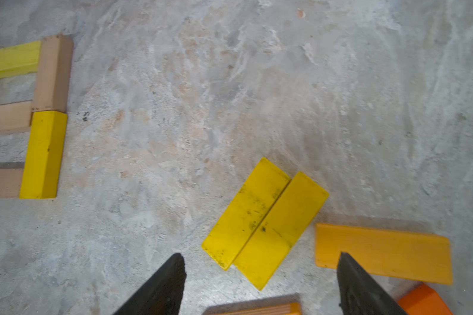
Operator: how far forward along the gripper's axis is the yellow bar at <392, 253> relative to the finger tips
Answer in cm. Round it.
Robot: 4 centimeters
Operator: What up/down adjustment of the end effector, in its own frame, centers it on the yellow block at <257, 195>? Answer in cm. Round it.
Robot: Down: 2 centimeters
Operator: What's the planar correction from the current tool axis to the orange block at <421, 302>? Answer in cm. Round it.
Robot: Right: 12 centimeters, down: 7 centimeters
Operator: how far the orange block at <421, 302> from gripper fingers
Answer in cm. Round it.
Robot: 14 centimeters
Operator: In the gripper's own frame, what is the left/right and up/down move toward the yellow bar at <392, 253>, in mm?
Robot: Right: 97 millimeters, down: 42 millimeters
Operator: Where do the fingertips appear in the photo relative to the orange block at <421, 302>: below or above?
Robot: Above
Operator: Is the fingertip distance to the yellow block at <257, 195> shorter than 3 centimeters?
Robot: No
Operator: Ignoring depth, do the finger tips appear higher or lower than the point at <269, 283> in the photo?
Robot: Higher
